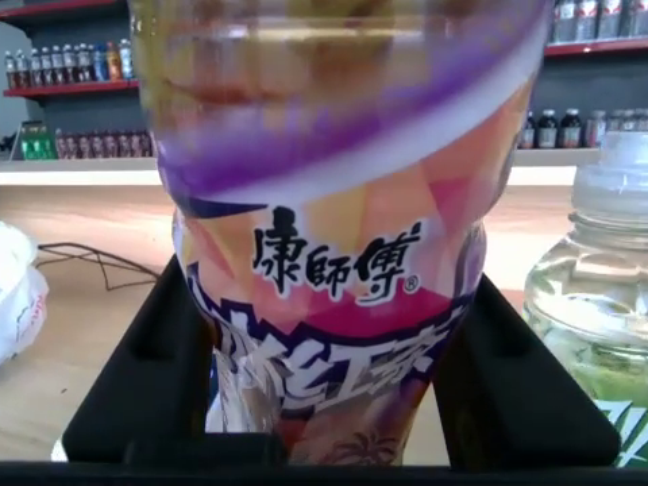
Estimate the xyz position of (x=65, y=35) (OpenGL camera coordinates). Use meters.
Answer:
(-1.224, 0.983, -1.988)

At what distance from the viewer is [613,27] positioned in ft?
5.06

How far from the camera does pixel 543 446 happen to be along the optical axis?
0.07 metres

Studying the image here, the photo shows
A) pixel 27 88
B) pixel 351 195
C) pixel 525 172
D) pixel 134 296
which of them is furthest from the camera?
pixel 27 88

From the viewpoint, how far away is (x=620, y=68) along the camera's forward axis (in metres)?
1.64

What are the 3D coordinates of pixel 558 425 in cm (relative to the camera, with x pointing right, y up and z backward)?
(3.6, -2.8, -7.2)

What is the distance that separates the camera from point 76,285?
2.100 ft

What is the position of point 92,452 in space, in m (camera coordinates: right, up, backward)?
(-0.034, -0.031, -0.061)

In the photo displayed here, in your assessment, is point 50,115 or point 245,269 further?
point 50,115

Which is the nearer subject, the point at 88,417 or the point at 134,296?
the point at 88,417

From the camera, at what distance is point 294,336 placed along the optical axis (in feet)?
0.24

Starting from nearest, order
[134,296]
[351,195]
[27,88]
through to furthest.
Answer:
[351,195] < [134,296] < [27,88]

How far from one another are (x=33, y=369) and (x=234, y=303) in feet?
1.58

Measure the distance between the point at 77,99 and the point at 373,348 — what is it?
2.36 metres

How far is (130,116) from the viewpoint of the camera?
2.00 metres

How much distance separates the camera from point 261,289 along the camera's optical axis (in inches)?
2.78

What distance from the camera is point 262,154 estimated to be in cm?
5.8

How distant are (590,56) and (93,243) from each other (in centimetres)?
173.3

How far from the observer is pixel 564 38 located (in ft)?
5.17

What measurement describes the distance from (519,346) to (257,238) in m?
0.06

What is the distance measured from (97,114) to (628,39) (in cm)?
211.3

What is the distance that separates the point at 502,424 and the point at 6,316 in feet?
1.65

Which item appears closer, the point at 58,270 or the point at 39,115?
the point at 58,270
